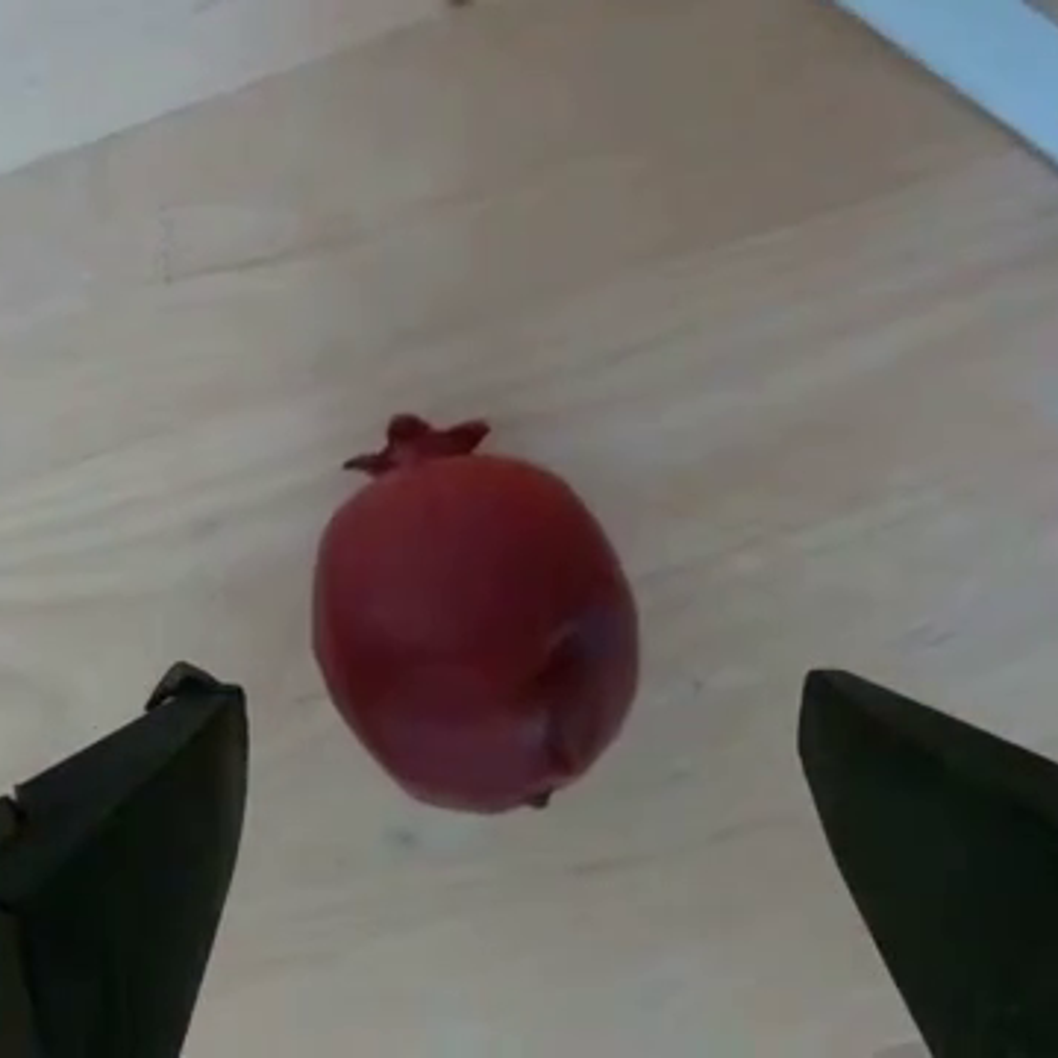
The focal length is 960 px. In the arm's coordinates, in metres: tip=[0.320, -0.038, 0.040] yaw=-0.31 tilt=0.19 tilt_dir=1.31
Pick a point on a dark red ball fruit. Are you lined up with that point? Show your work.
Dark red ball fruit: at (471, 624)
Where the gripper would land: (515, 676)
Offset right in the picture ≈ -0.005 m
Offset up in the picture ≈ 0.007 m
Picture right, in the arm's axes = (cos(yaw), sin(yaw)) = (cos(-0.31), sin(-0.31)) = (0.952, -0.305)
Picture up, in the arm's axes = (-sin(yaw), cos(yaw)) = (0.305, 0.952)
Move = offset right * picture right + offset up * picture up = -0.005 * (0.952, -0.305) + 0.007 * (0.305, 0.952) = (-0.003, 0.008) m
Target = tip + move = (0.320, -0.038) + (-0.003, 0.008) = (0.317, -0.030) m
Length of the move = sqrt((-0.003)^2 + 0.008^2) = 0.009 m
Lined up (within 0.02 m)? 0.009 < 0.02, so yes
